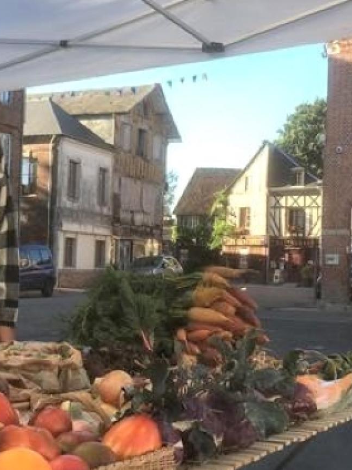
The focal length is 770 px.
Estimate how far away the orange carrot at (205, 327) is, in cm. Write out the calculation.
Endpoints: (186, 326), (219, 327)
Actual span ≈ 15.2 cm
Span in the image = √((219 − 186)² + (327 − 326)²) = 33 px
Distance = focal length × actual span ÷ span in the image = 770 × 15.2 ÷ 33 = 354.7 cm
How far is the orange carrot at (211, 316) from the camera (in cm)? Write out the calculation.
Endpoints: (188, 314), (230, 319)
Actual span ≈ 19.3 cm
Span in the image = √((230 − 188)² + (319 − 314)²) = 42 px
Distance = focal length × actual span ÷ span in the image = 770 × 19.3 ÷ 42 = 353.8 cm
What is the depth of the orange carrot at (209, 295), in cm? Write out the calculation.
Endpoints: (191, 296), (222, 296)
Actual span ≈ 14.7 cm
Span in the image = 222 − 191 = 31 px
Distance = focal length × actual span ÷ span in the image = 770 × 14.7 ÷ 31 = 365.1 cm
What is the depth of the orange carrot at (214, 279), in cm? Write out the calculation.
Endpoints: (202, 276), (229, 284)
Actual span ≈ 14.3 cm
Span in the image = √((229 − 202)² + (284 − 276)²) = 28 px
Distance = focal length × actual span ÷ span in the image = 770 × 14.3 ÷ 28 = 393.2 cm
